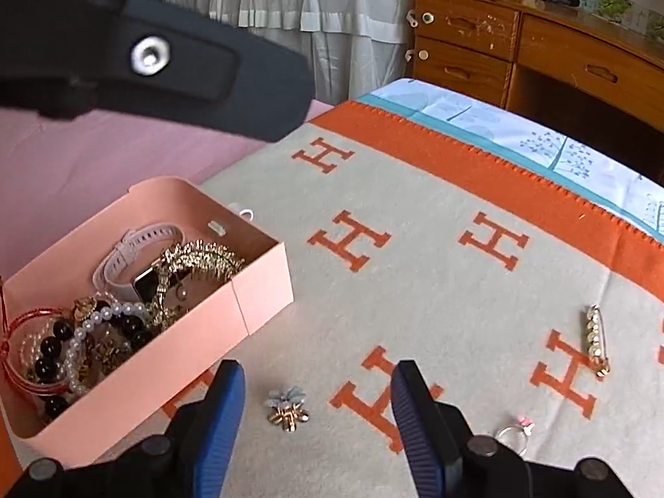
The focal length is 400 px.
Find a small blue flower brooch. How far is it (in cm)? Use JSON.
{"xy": [288, 409], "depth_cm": 19.2}
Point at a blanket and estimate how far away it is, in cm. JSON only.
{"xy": [483, 317], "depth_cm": 22.6}
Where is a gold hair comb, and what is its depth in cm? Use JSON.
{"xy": [203, 258], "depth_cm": 24.6}
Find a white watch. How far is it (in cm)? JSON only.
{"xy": [135, 251], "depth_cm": 27.3}
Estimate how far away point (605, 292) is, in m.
0.230
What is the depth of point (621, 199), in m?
0.305
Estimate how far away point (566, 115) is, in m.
1.004
